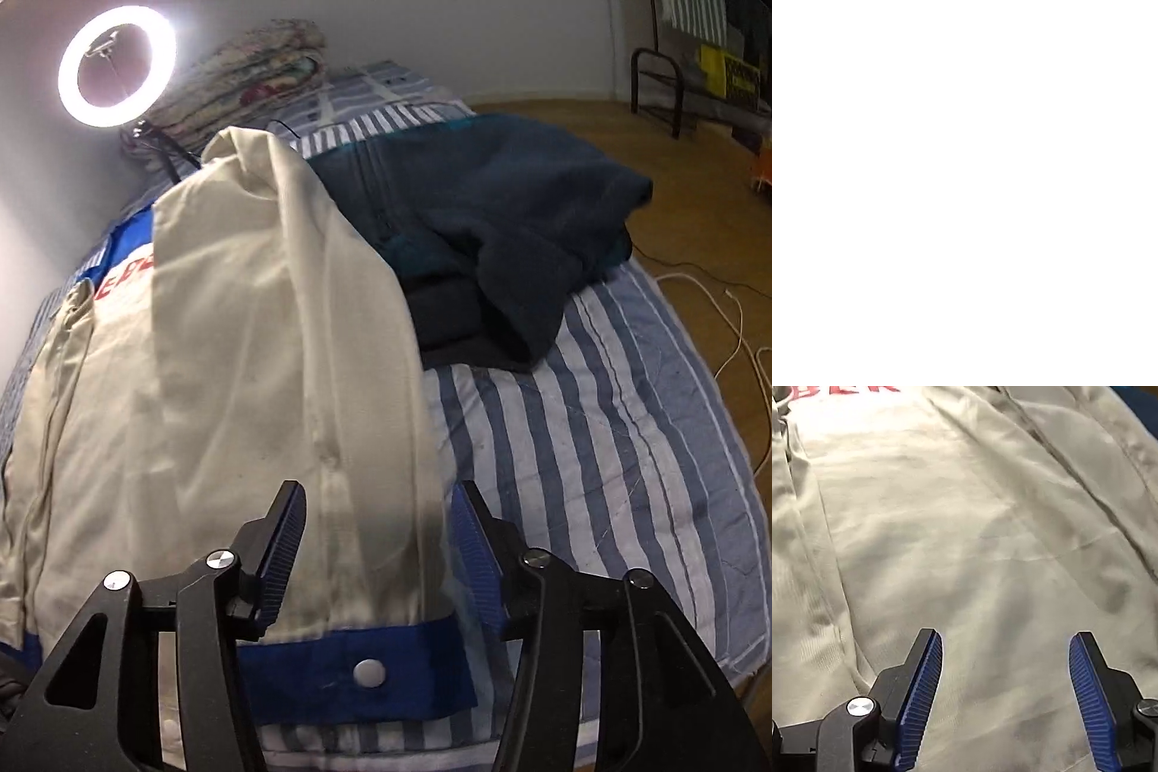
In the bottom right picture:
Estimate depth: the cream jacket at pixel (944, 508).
29.2 cm
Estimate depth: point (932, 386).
39.3 cm
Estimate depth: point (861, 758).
6.8 cm
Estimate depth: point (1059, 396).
34.6 cm
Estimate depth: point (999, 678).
21.2 cm
